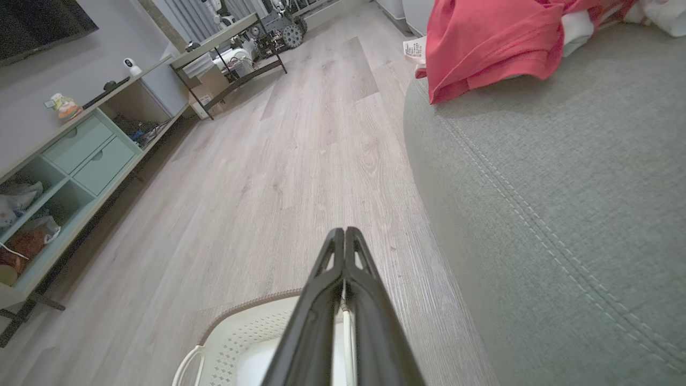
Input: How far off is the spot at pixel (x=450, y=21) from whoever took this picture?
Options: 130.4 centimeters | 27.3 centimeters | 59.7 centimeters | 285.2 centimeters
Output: 27.3 centimeters
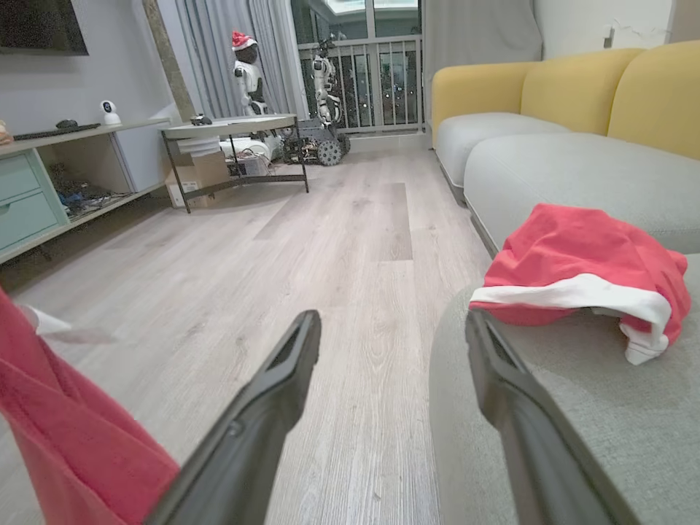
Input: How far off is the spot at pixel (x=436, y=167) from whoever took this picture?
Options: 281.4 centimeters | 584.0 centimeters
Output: 281.4 centimeters
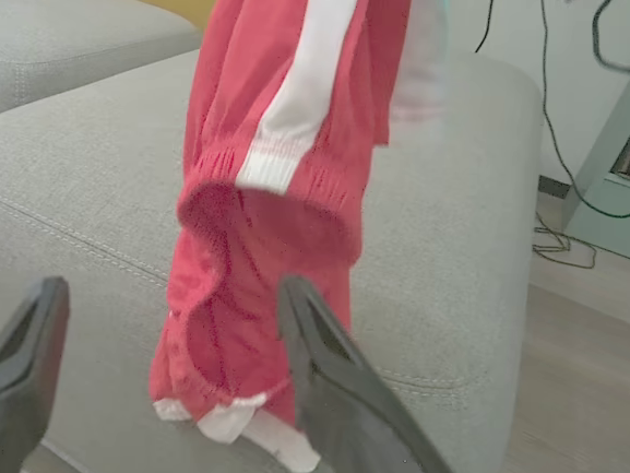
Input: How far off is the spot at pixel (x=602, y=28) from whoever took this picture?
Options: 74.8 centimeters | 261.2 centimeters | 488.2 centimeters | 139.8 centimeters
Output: 139.8 centimeters
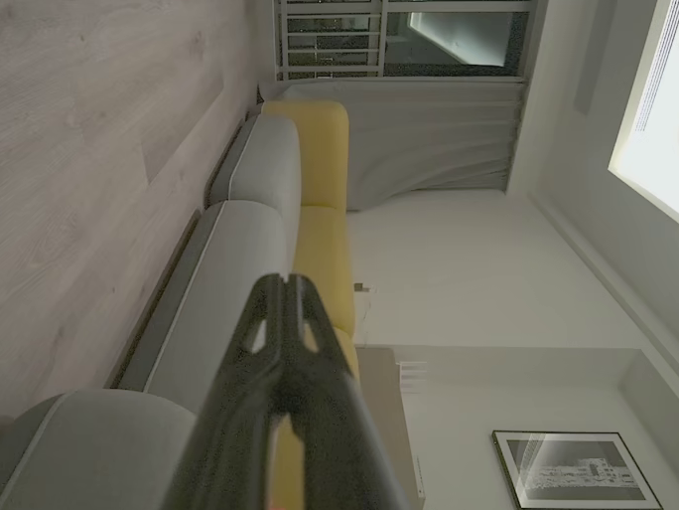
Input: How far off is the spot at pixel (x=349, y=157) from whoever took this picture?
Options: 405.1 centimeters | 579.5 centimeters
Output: 405.1 centimeters
